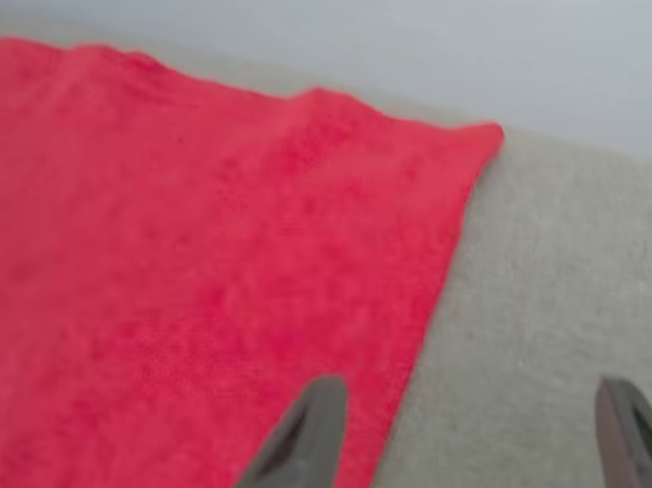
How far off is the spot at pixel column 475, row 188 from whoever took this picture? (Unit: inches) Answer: About 11.1 in
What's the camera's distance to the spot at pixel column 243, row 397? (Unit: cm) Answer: About 23.6 cm
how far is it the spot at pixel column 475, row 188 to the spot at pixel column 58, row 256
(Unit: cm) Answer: About 17.1 cm
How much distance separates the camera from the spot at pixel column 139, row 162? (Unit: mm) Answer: About 298 mm
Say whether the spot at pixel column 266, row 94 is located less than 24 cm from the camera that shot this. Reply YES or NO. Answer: NO
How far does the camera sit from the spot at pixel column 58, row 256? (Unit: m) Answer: About 0.271 m
